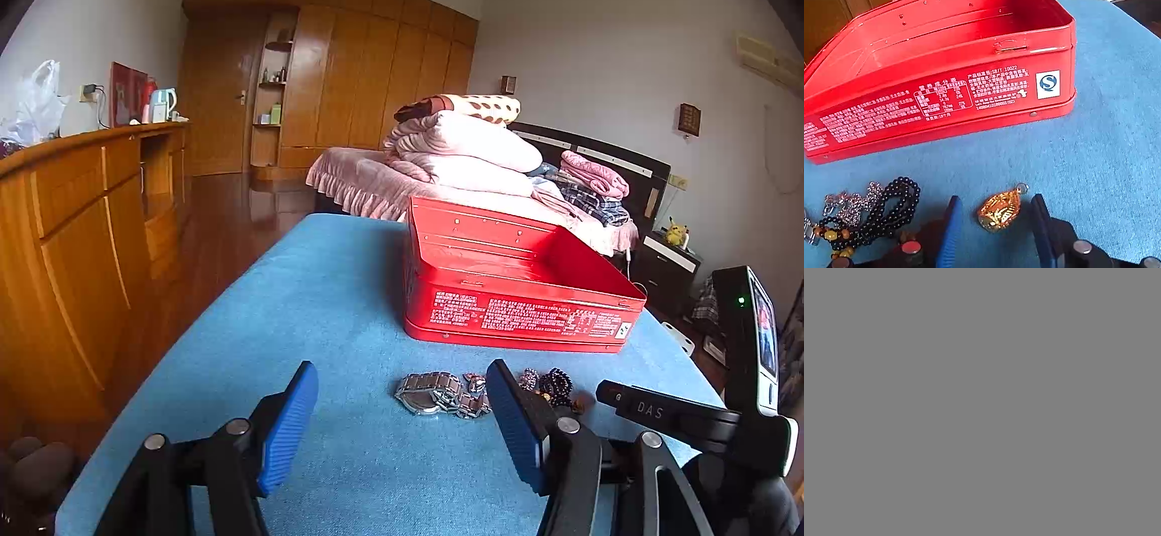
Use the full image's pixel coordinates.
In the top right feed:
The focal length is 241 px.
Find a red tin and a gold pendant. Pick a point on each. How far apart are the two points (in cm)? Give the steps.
Red tin: at (934, 76), depth ≈ 13.3 cm
Gold pendant: at (999, 213), depth ≈ 12.0 cm
Gap in the image plane ≈ 8.4 cm
Depth gap = 13.3 - 12.0 = 1.3 cm
Total distance = sqrt(gap in the image plane^2 + depth gap^2) = sqrt(8.4^2 + 1.3^2) = 8.5 cm
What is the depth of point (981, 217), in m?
0.121
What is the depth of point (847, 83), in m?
0.126
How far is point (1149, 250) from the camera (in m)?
0.096
